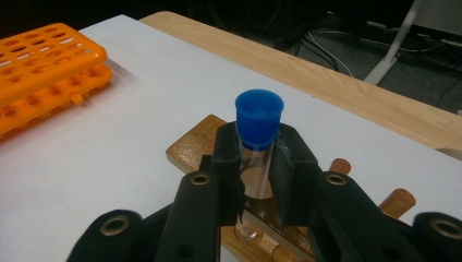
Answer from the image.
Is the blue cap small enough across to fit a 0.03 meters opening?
yes
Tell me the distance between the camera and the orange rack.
0.240 meters
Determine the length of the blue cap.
0.019 meters
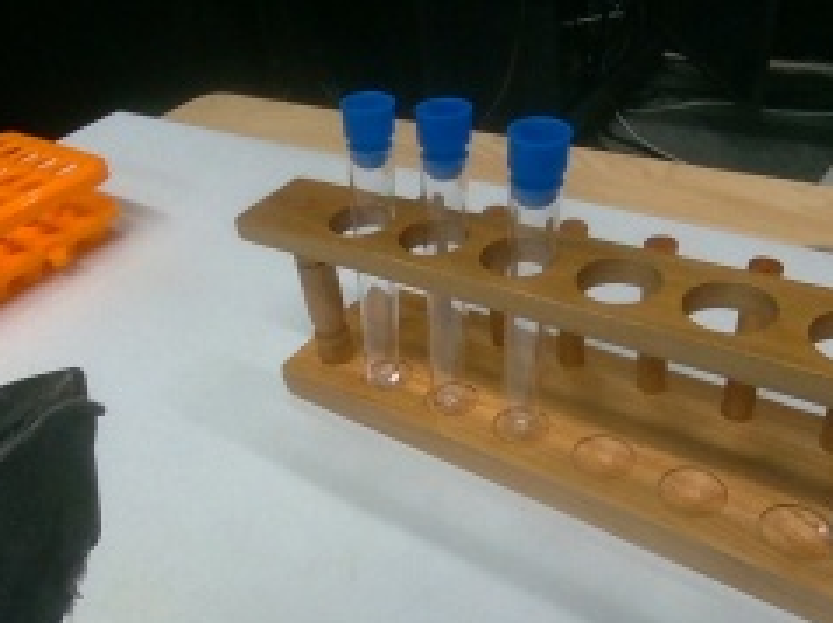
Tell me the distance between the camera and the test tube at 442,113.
0.221 meters
